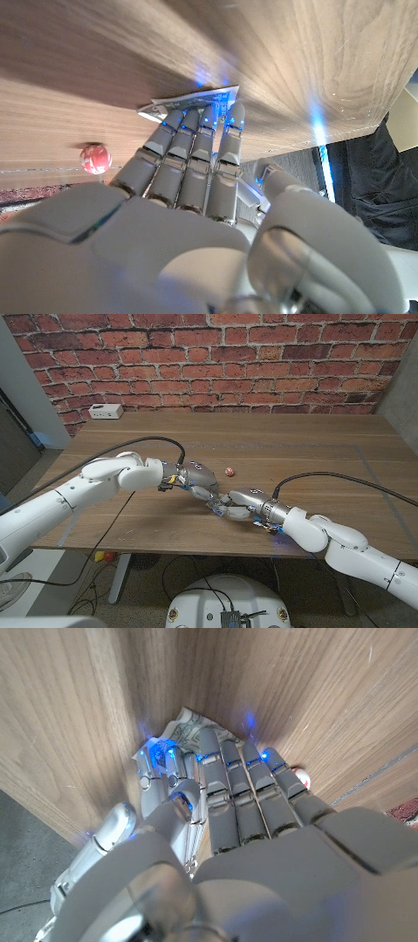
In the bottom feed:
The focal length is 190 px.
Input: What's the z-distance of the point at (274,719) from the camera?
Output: About 168 mm.
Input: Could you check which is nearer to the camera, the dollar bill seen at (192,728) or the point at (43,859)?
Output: The dollar bill seen at (192,728) is closest.
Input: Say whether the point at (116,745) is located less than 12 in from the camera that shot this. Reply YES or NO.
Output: YES
